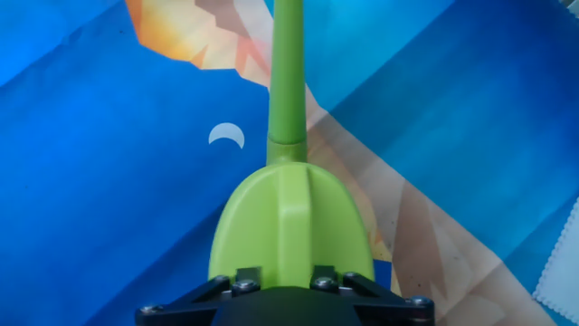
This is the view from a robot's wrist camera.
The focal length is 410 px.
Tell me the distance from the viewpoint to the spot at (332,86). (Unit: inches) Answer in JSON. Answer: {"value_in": 17.0}
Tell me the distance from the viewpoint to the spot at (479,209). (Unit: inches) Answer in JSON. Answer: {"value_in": 17.1}
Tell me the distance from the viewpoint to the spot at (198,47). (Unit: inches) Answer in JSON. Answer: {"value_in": 16.8}
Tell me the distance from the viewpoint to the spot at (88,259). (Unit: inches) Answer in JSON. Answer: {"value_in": 15.8}
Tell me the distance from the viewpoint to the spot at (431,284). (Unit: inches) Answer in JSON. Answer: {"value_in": 16.7}
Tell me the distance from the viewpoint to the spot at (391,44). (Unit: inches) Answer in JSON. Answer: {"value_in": 17.3}
